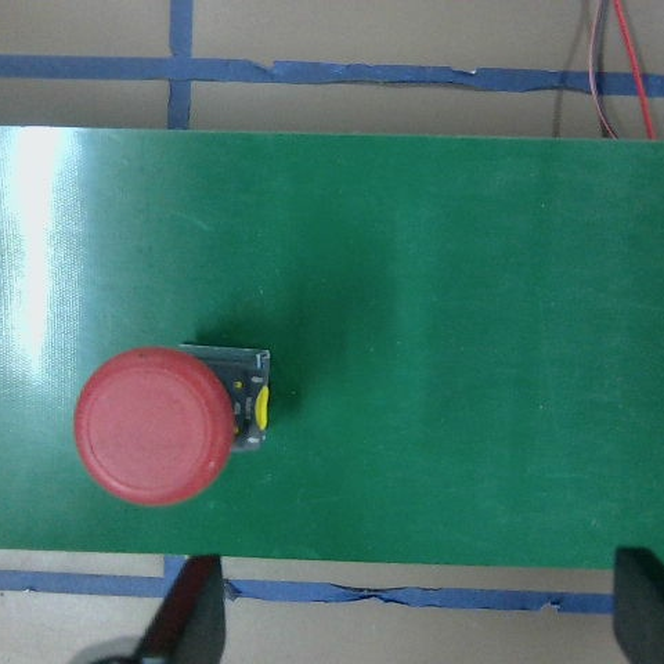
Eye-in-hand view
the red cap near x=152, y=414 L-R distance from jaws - 2.5 inches to the left.
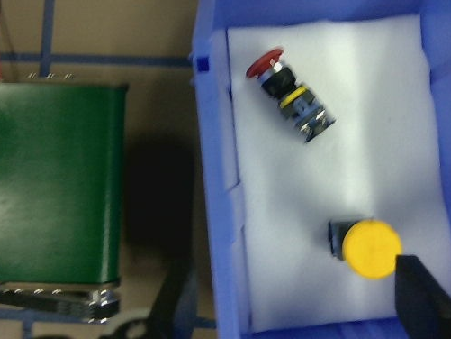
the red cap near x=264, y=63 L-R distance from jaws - 0.5 inches to the left.
